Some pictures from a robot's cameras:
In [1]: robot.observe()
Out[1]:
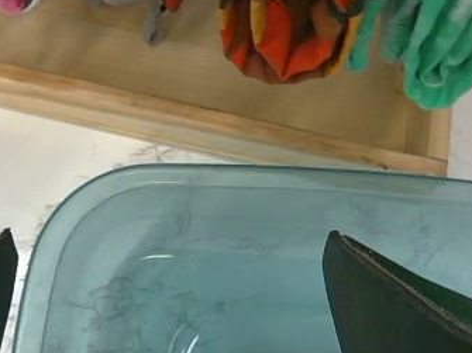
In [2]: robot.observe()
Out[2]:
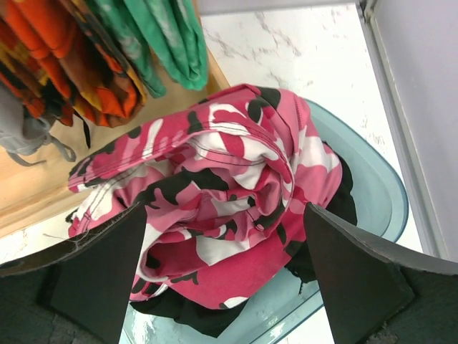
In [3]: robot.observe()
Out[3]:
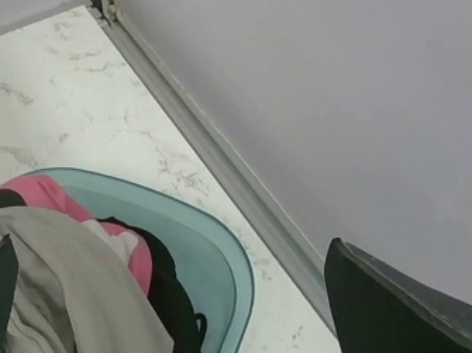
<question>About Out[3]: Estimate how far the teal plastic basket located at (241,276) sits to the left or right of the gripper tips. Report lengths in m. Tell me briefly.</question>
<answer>0.052 meters to the right or so.</answer>
